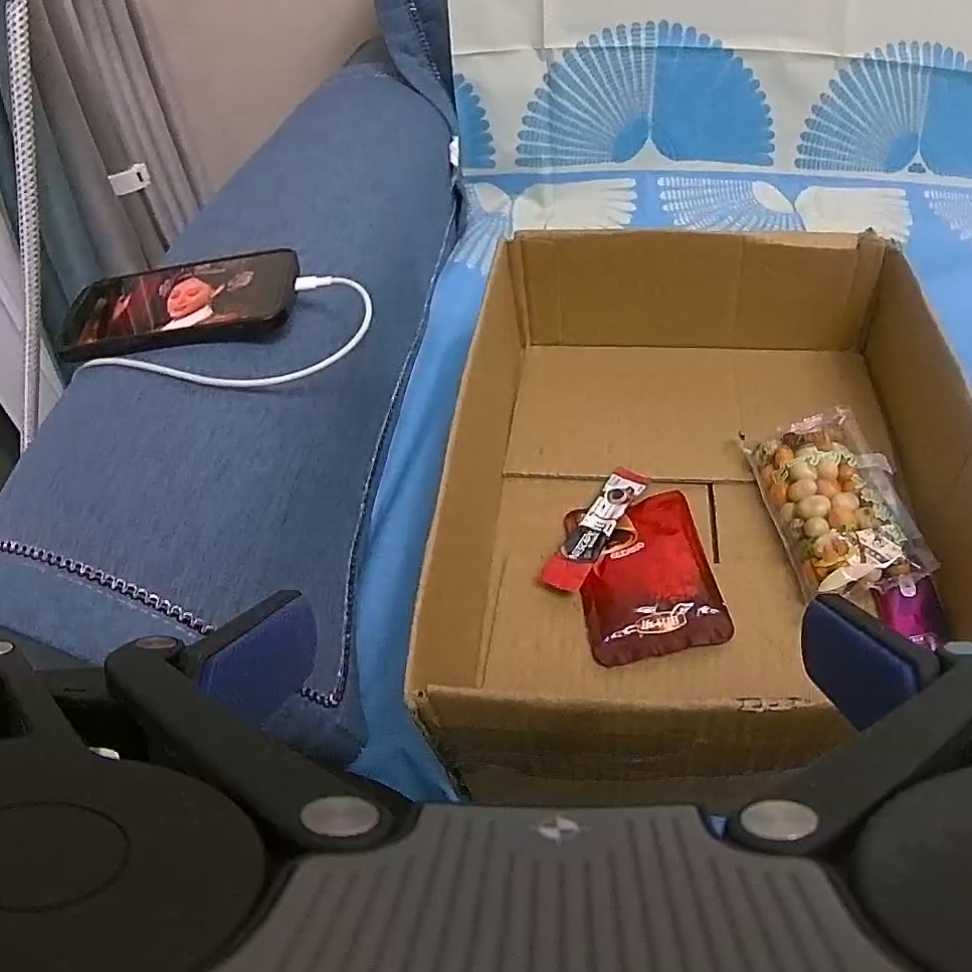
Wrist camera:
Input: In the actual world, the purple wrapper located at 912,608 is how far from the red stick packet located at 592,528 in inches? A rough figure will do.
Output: 8 inches.
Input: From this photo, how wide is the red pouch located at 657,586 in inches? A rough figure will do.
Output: 3 inches.
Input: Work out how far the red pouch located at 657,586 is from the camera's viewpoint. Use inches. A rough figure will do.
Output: 16 inches.
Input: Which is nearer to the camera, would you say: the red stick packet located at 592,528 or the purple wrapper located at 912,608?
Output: The purple wrapper.
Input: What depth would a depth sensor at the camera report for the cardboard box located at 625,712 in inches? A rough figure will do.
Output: 11 inches.
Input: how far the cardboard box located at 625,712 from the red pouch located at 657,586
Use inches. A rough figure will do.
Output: 6 inches.
